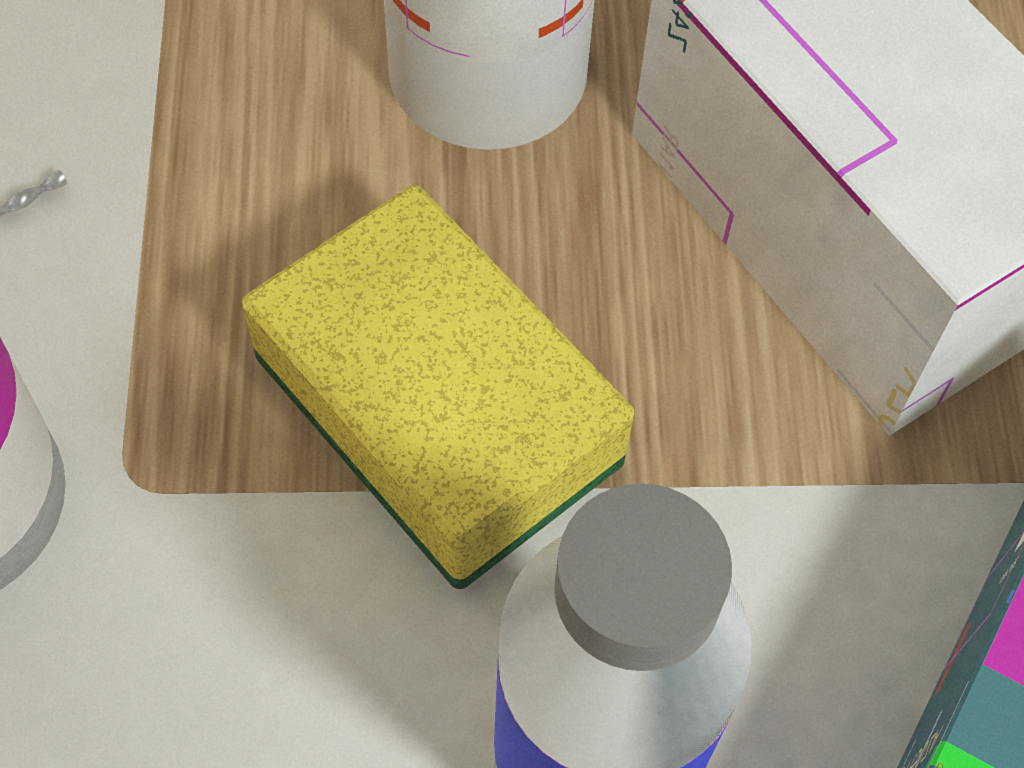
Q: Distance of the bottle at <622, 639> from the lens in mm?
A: 273mm
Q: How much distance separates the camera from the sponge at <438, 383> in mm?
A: 406mm
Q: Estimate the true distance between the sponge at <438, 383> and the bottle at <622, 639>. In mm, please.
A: 144mm
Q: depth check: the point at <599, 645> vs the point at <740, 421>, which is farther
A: the point at <740, 421>
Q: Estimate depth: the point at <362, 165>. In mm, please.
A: 474mm
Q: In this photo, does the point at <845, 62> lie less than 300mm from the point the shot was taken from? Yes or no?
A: no
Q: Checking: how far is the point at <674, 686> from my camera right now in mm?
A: 292mm
